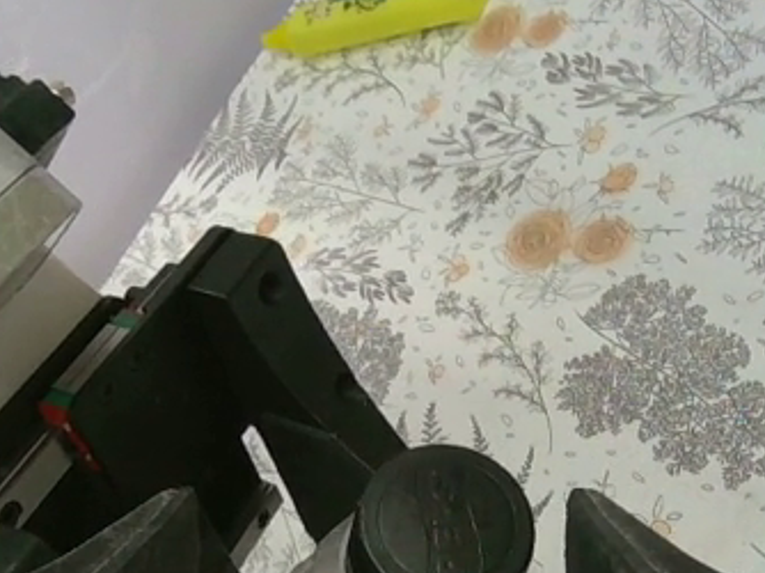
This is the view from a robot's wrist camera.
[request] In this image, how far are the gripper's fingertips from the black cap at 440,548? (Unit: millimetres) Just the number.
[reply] 13
